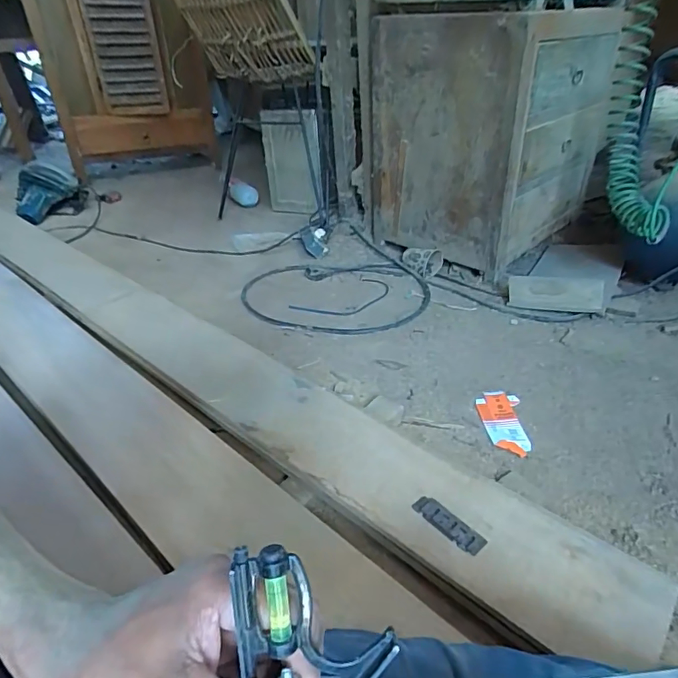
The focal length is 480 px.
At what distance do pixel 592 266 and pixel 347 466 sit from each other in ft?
2.931

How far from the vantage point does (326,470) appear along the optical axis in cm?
64.4

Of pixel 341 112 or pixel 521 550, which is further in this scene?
pixel 341 112

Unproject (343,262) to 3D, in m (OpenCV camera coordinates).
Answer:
(0.015, -0.212, 1.326)

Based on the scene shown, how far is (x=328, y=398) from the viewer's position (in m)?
0.765

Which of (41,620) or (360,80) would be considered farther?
(360,80)

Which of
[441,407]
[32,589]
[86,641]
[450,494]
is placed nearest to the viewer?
[86,641]

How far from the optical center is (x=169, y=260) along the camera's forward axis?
139.8 cm

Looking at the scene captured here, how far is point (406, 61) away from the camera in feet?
3.474

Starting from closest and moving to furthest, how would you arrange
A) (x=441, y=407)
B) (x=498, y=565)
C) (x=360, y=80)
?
(x=498, y=565)
(x=441, y=407)
(x=360, y=80)

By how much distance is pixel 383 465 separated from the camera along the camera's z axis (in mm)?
644

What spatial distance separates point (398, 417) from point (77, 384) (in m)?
0.545

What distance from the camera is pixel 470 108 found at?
994 millimetres

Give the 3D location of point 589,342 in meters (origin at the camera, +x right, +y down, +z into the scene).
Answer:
(0.507, 0.008, 0.950)

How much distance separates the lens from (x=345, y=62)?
4.173 feet

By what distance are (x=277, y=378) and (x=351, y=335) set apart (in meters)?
0.265

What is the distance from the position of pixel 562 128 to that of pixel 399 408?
78.2 cm

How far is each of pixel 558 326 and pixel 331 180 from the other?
0.824 m

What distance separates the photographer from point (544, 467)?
2.299 ft

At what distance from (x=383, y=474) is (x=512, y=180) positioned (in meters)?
0.707

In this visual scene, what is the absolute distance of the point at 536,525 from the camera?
1.824 ft

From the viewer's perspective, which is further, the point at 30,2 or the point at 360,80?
the point at 30,2

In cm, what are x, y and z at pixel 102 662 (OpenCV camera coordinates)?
(-10.6, 14.5, 21.8)
